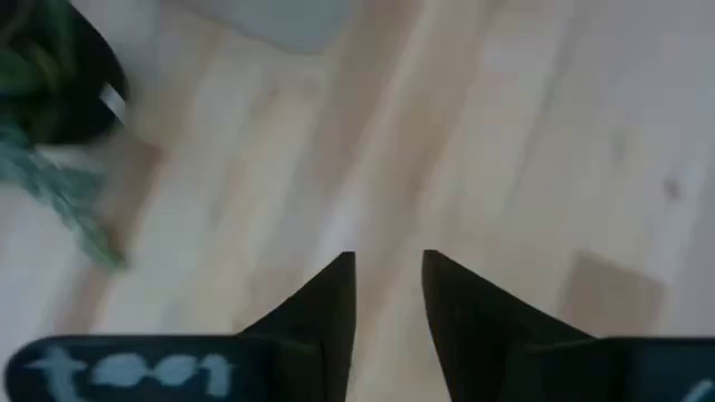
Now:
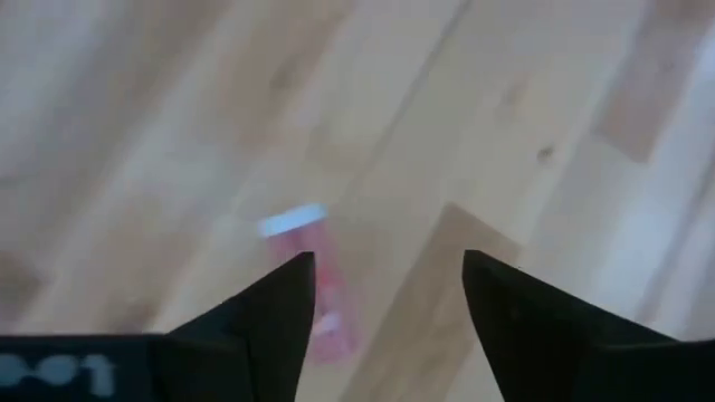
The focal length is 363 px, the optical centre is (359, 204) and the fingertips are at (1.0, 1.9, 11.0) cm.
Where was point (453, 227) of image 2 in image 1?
[587, 273]
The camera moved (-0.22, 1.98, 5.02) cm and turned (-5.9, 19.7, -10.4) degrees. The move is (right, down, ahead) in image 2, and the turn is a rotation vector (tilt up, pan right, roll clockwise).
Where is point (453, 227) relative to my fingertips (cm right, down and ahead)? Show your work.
Match in image 1: (587, 273)
Lens distortion: small, but the shift is too small to rely on once the turn is undone
Depth by eye ~ 17.6 cm
Right of the camera = (x - centre x) * depth / focal length = (453 - 359) * 17.6 / 363 = 4.6 cm
Down from the camera = (y - centre y) * depth / focal length = (227 - 204) * 17.6 / 363 = 1.1 cm
Offset = (right, down, depth) - fingertips = (4.6, 1.1, 17.6) - (1.0, 1.9, 11.0) = (3.6, -0.8, 6.6) cm
Would the fingertips close on that exact spot? no
